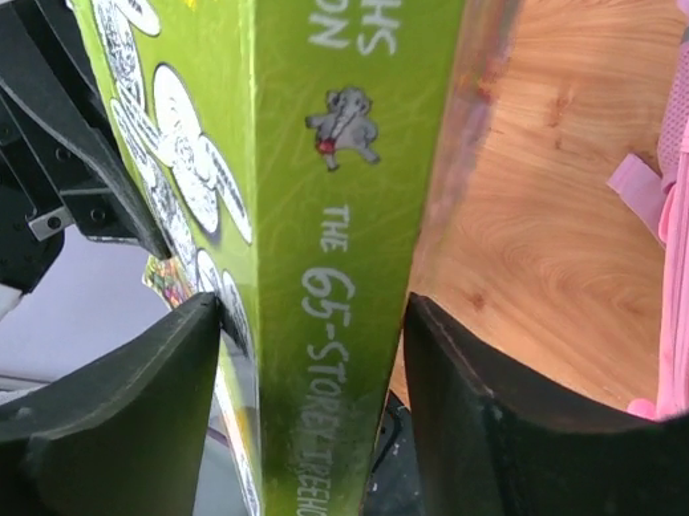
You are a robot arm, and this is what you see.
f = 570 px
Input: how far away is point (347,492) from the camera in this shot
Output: Depth: 13.8 centimetres.
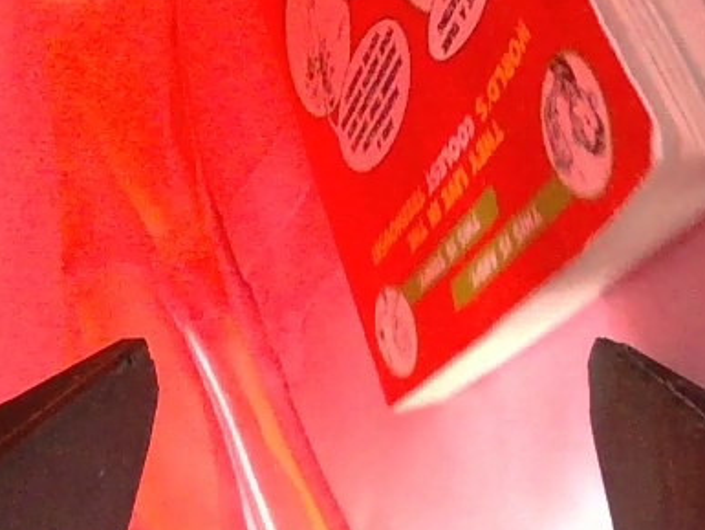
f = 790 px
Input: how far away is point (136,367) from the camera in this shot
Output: Depth: 14.2 centimetres.
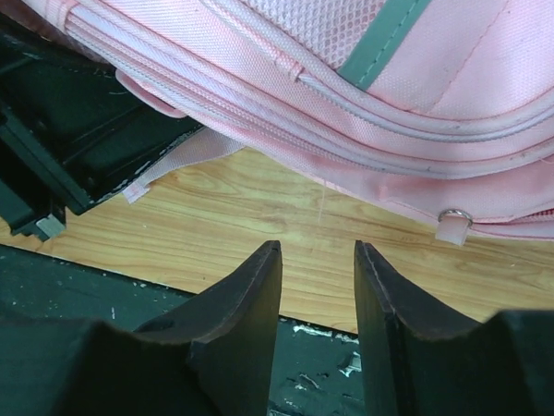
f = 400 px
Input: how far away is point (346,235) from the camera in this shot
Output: Depth: 21.9 centimetres.
